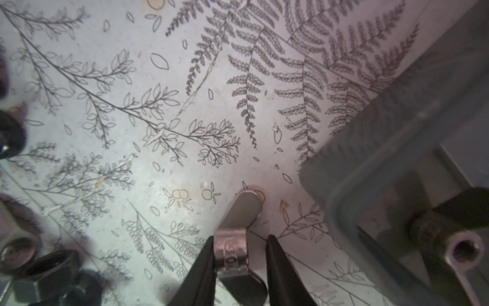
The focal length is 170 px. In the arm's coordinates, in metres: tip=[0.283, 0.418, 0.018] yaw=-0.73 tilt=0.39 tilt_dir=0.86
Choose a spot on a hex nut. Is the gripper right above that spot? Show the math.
Hex nut: at (48, 275)
Where the gripper would land: (240, 247)
Offset right in the picture ≈ -0.092 m
Offset up in the picture ≈ -0.006 m
Picture right, in the arm's axes = (cos(yaw), sin(yaw)) = (cos(-0.73), sin(-0.73)) = (0.745, -0.667)
Picture up, in the arm's axes = (-sin(yaw), cos(yaw)) = (0.667, 0.745)
Move = offset right · picture right + offset up · picture up = -0.092 · (0.745, -0.667) + (-0.006) · (0.667, 0.745) = (-0.073, 0.057) m
New position = tip + move = (0.283, 0.418) + (-0.073, 0.057) = (0.210, 0.475) m
Length of the move = √((-0.073)² + 0.057²) = 0.093 m
Lined up (within 0.02 m)? 0.093 ≥ 0.02, so no
